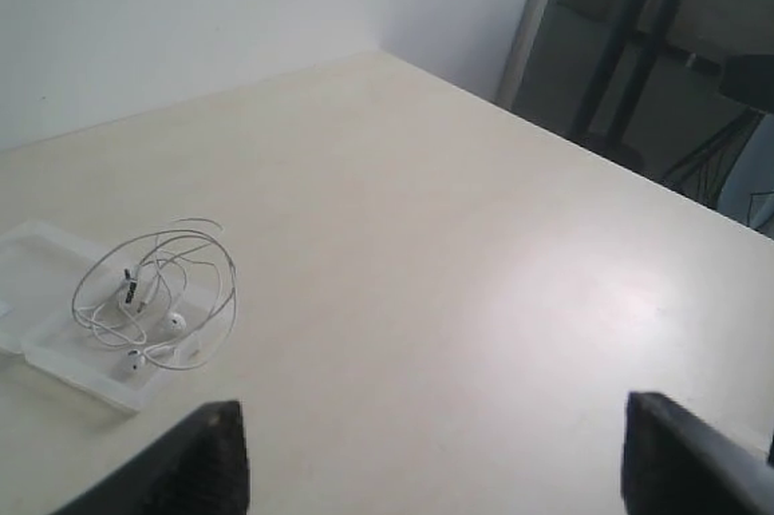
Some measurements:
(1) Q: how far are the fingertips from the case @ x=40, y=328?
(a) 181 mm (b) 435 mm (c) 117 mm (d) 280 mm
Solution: b
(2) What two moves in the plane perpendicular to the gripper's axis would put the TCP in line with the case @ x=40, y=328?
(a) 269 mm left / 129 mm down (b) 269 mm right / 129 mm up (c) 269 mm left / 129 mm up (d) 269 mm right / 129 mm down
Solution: a
